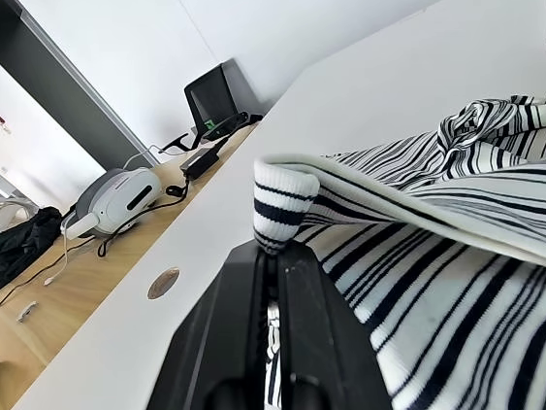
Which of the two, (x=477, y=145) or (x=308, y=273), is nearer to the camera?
(x=308, y=273)

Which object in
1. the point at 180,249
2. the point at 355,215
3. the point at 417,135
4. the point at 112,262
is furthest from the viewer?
the point at 112,262

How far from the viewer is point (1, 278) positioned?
3.064 feet

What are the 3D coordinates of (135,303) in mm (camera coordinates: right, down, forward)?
(-168, 121, 355)

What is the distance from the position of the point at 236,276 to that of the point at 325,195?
3.8cm

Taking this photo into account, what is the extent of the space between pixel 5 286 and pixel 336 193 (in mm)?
1154

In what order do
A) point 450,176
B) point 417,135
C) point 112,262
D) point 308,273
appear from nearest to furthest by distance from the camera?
point 308,273 < point 450,176 < point 417,135 < point 112,262

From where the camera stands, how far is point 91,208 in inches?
22.96

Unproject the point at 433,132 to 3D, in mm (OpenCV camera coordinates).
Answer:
(151, -67, 278)

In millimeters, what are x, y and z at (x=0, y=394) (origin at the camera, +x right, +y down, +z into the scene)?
(-361, 250, 368)

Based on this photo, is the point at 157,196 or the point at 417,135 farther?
the point at 157,196

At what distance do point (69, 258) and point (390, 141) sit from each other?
2.489 feet

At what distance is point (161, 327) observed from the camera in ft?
0.949

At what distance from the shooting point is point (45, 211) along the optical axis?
1.150 meters

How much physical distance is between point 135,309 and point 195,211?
189 mm

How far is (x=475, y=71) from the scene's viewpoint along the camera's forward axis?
358mm

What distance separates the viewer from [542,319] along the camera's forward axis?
0.116m

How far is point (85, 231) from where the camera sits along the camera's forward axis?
2.017 feet

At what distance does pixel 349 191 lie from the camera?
3.47 inches

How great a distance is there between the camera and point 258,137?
24.69 inches

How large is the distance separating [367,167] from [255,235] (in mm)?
250

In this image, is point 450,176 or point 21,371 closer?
point 450,176

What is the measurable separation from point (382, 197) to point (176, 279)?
0.314 m
